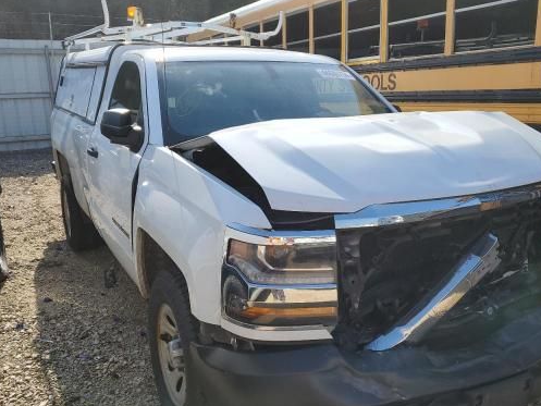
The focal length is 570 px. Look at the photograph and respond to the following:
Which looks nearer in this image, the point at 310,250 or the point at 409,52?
the point at 310,250

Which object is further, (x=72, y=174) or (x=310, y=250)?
(x=72, y=174)

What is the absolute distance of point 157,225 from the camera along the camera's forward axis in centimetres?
267

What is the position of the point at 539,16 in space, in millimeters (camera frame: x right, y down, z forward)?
(2113, -1461, 4527)

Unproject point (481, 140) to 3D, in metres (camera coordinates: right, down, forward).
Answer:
(0.91, -0.27, 2.48)

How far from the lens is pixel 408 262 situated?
2.33 m

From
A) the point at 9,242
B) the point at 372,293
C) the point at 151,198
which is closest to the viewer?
the point at 372,293

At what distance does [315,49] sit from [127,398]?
5476 mm

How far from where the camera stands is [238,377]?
1.96 m

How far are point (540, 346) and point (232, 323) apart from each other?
124 centimetres

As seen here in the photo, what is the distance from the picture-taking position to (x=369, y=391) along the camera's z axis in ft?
6.35

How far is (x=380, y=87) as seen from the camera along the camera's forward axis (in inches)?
255

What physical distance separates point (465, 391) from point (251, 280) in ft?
2.91

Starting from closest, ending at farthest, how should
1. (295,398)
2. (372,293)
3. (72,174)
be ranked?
(295,398), (372,293), (72,174)

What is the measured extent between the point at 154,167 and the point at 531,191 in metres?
1.74

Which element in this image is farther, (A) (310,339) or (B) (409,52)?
(B) (409,52)

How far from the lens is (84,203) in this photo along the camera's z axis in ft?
15.6

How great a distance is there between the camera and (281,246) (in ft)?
6.43

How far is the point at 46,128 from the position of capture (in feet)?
47.2

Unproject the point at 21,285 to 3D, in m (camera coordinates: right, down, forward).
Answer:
(-2.13, 0.71, 4.90)

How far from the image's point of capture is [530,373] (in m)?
2.22

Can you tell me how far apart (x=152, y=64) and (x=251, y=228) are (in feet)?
5.87

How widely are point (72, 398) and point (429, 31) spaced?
14.9 feet
